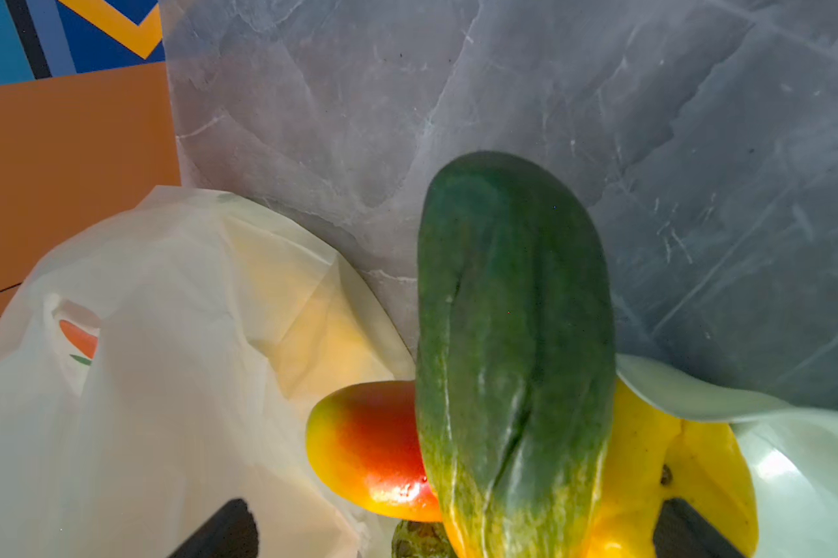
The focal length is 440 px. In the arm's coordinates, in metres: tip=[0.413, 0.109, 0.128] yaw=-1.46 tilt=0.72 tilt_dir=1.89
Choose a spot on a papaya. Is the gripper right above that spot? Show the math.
Papaya: at (517, 323)
Where the gripper would land: (483, 488)
Error right in the image ≈ -0.001 m
Error up in the image ≈ 0.039 m
Image right, in the arm's axes = (cos(yaw), sin(yaw)) = (cos(-1.46), sin(-1.46)) = (0.111, -0.994)
Image up, in the arm's axes = (-sin(yaw), cos(yaw)) = (0.994, 0.111)
Move = error right × image right + error up × image up = -0.001 × (0.111, -0.994) + 0.039 × (0.994, 0.111) = (0.039, 0.005) m
Target = tip + move = (0.413, 0.109) + (0.039, 0.005) = (0.452, 0.114) m
Distance to move = √(0.039² + 0.005²) = 0.039 m
Lined up (within 0.02 m)? 0.039 ≥ 0.02, so no
